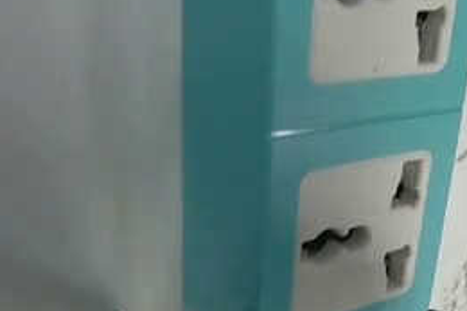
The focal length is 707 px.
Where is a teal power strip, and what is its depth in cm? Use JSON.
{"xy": [237, 173], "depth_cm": 12.9}
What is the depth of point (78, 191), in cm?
13.7
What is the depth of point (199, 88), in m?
0.133
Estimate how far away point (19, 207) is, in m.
0.131
